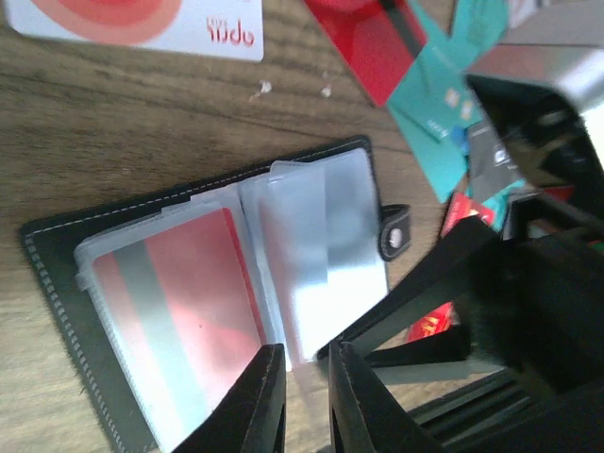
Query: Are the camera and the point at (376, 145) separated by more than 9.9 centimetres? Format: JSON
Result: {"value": true}
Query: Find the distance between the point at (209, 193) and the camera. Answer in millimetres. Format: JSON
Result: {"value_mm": 141}
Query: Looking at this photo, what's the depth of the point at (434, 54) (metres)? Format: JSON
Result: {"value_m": 0.212}
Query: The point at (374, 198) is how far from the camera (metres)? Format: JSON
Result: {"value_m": 0.191}
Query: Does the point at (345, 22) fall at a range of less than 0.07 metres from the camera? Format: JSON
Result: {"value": false}
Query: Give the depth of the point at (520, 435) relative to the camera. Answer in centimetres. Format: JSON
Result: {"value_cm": 8.0}
